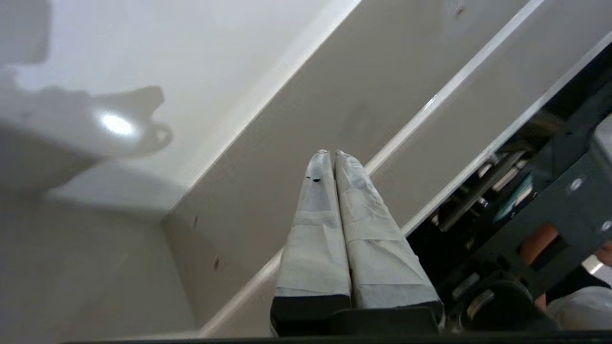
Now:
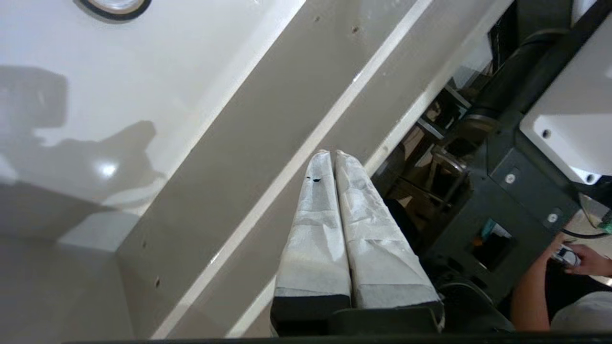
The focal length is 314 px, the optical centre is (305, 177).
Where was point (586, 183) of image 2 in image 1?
out of view
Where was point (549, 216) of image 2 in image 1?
[604, 223]
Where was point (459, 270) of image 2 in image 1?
[506, 268]
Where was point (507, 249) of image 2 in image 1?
[555, 250]
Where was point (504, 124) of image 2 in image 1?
[576, 125]
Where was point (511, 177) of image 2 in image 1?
[578, 182]
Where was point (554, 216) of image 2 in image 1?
[609, 223]
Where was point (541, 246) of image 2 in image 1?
[589, 250]
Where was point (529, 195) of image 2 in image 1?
[590, 202]
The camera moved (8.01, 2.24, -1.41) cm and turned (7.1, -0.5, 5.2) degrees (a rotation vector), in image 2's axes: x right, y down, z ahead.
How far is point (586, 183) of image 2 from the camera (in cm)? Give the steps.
Same point in image 1: out of view, so can't triangulate
Estimated depth ≈ 40.8 cm
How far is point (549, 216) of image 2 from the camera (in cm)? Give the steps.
Same point in image 1: (604, 223)
Lens distortion: small
With the camera's turn undone = (604, 223) rotated by (-7.1, 0.5, -5.2) degrees = (620, 236)
Shift in x = 620 − 549 = 71 px
Pixels from centre = 620 − 305 = 315 px
Depth = (focal length × move right − pixels from centre × move ahead) / shift = (314 × 8.01 − 315 × (-1.41)) / 71 = (2515.14 − (-444.15)) / 71 = 2959.29 / 71 = 41.7 cm
